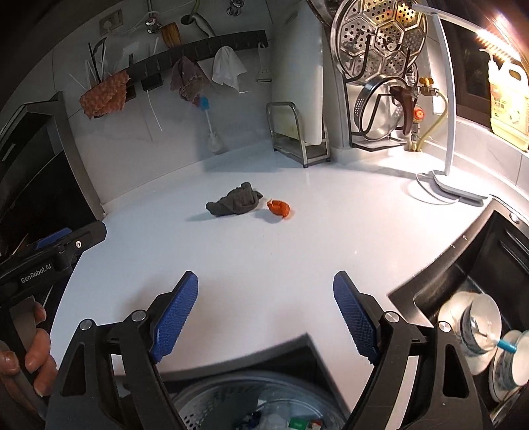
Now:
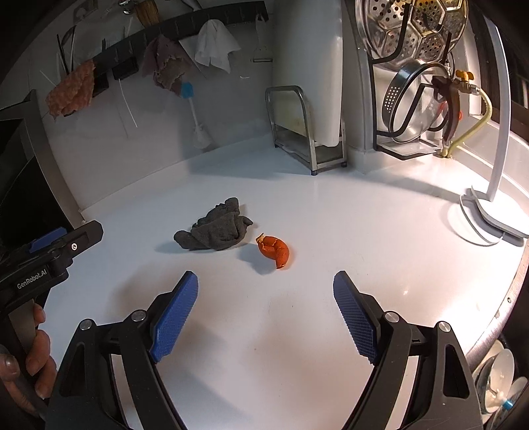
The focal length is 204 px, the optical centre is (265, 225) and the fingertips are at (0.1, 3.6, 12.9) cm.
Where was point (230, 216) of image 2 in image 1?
[248, 189]
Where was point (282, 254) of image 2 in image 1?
[285, 208]
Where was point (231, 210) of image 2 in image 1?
[248, 187]
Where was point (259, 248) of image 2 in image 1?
[269, 209]
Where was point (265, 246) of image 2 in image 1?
[274, 205]
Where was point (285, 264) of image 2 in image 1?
[288, 216]
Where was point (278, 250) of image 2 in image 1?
[282, 206]
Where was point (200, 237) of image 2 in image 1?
[227, 203]
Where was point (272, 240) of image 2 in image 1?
[278, 202]
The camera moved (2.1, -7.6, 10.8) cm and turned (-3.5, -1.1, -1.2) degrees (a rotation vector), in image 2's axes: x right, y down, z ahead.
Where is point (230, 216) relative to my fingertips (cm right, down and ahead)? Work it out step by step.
Match in image 1: (248, 189)
Lens distortion: small
Without the rotation = (248, 189) rotated by (3.5, 1.1, 1.2) degrees = (253, 176)
Parallax in y = 176 - 216 = -40 px
Pixels from centre = 176 - 225 = -49 px
Depth = (focal length * move down - pixels from centre * move ahead) / parallax = (204 * (-7.6) - (-49) * 10.8) / (-40) = (-1550.4 - (-529.2)) / (-40) = -1021.2 / (-40) = 25.5 cm
Right of the camera = (x - centre x) * depth / focal length = (230 - 265) * 25.5 / 204 = -4.4 cm
Down from the camera = (y - centre y) * depth / focal length = (216 - 225) * 25.5 / 204 = -1.1 cm
Offset = (right, down, depth) - fingertips = (-4.4, -1.1, 25.5) - (0.1, 3.6, 12.9) = (-4.5, -4.7, 12.6) cm
Between the fingers? no
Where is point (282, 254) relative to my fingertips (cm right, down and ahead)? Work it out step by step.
Match in image 1: (285, 208)
Lens distortion: small
Without the rotation = (285, 208) rotated by (3.5, 1.1, 1.2) degrees = (290, 196)
Parallax in y = 196 - 254 = -58 px
Pixels from centre = 196 - 225 = -29 px
Depth = (focal length * move down - pixels from centre * move ahead) / parallax = (204 * (-7.6) - (-29) * 10.8) / (-58) = (-1550.4 - (-313.2)) / (-58) = -1237.2 / (-58) = 21.3 cm
Right of the camera = (x - centre x) * depth / focal length = (282 - 265) * 21.3 / 204 = 1.8 cm
Down from the camera = (y - centre y) * depth / focal length = (254 - 225) * 21.3 / 204 = 3.0 cm
Offset = (right, down, depth) - fingertips = (1.8, 3.0, 21.3) - (0.1, 3.6, 12.9) = (1.7, -0.6, 8.4) cm
Between the fingers? no
